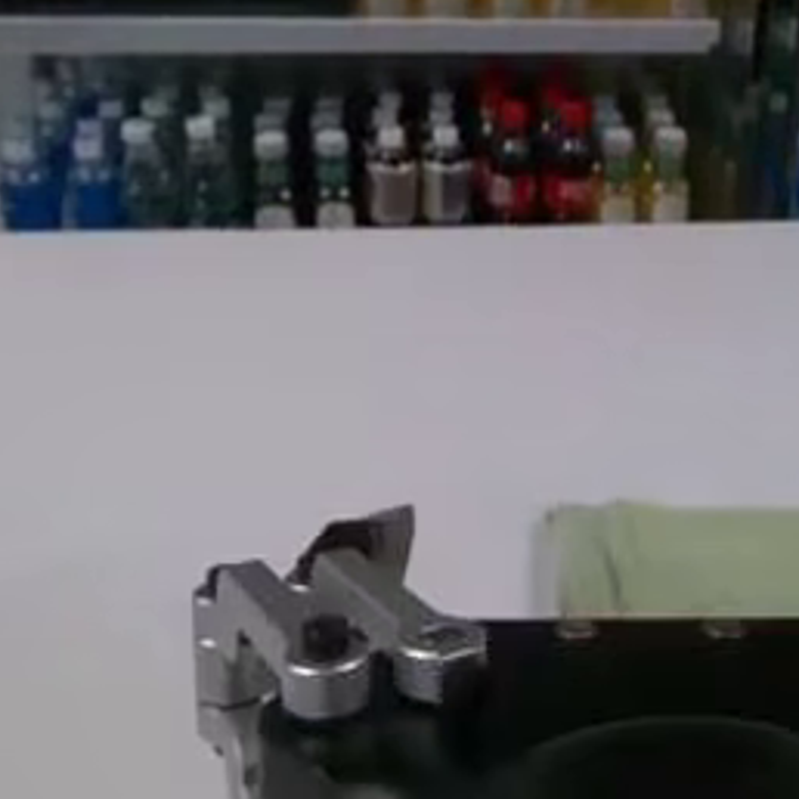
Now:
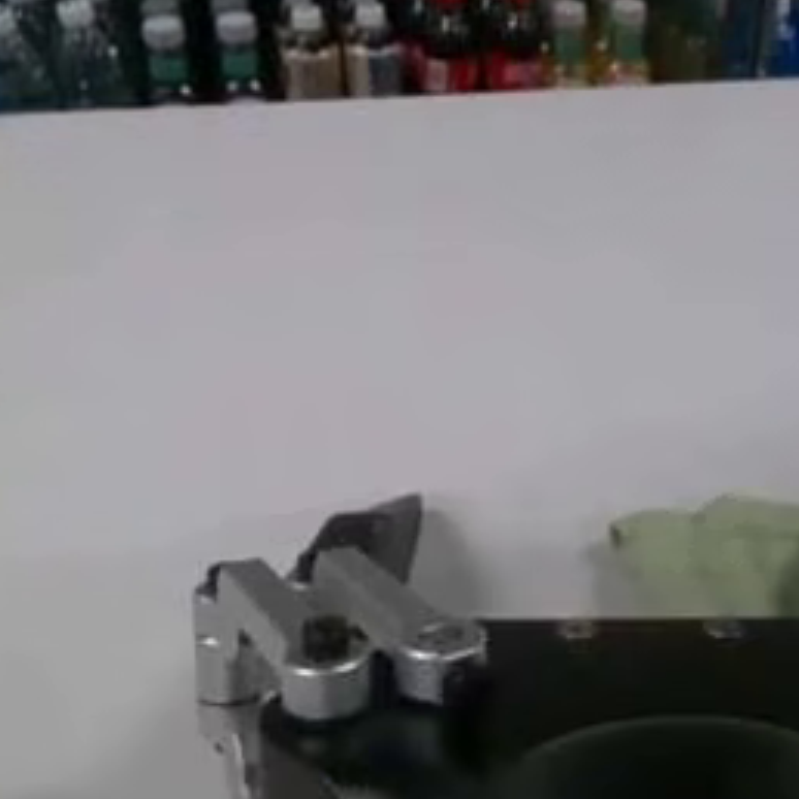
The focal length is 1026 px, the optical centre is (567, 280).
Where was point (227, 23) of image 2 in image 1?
[324, 139]
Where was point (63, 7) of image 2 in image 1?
[190, 123]
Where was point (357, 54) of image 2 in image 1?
[432, 169]
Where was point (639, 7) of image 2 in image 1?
[680, 136]
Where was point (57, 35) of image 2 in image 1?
[184, 146]
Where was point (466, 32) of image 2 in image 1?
[527, 153]
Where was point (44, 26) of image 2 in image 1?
[174, 137]
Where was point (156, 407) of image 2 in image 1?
[266, 423]
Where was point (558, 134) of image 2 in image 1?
[555, 256]
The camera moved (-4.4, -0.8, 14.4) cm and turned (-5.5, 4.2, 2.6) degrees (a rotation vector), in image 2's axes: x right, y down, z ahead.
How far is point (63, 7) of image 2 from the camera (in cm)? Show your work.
Match in image 1: (190, 123)
Lens distortion: small
With the camera's turn undone = (190, 123) rotated by (5.5, -4.2, -2.6) degrees = (84, 34)
Disparity in y = 34 - 7 = 27 px
Pixels from centre = 34 - 280 = -246 px
Depth = (focal length * move down - pixels from centre * move ahead) / disparity = (1026 * (-0.8) - (-246) * 14.4) / 27 = (-820.8 - (-3542.4)) / 27 = 2721.6 / 27 = 100.8 cm
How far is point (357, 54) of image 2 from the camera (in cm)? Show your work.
Match in image 1: (432, 169)
Lens distortion: small
With the camera's turn undone = (432, 169) rotated by (5.5, -4.2, -2.6) degrees = (345, 74)
Disparity in y = 74 - 54 = 20 px
Pixels from centre = 74 - 280 = -206 px
Depth = (focal length * move down - pixels from centre * move ahead) / disparity = (1026 * (-0.8) - (-206) * 14.4) / 20 = (-820.8 - (-2966.4)) / 20 = 2145.6 / 20 = 107.3 cm
